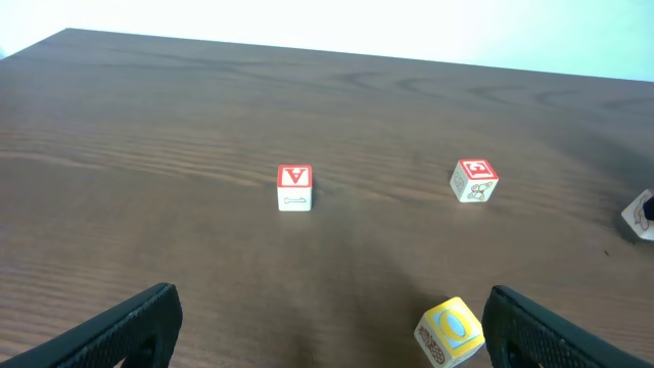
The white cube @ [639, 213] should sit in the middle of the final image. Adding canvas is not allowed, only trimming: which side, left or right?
Left.
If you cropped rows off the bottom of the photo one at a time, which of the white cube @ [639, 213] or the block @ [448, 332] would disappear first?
The block.
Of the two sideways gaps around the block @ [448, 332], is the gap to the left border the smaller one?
No.
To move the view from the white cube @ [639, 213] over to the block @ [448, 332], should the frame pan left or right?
Left.
